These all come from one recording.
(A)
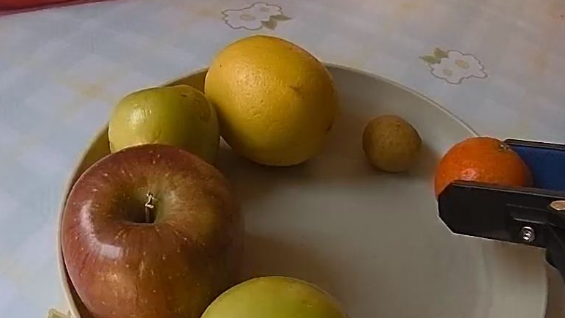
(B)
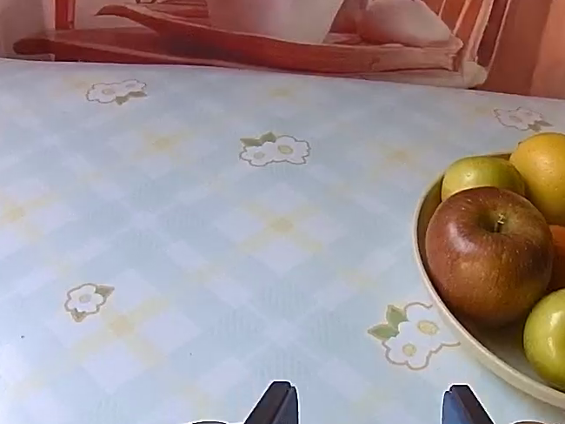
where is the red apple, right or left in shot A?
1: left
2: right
1: left

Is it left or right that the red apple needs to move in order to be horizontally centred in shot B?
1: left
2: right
1: left

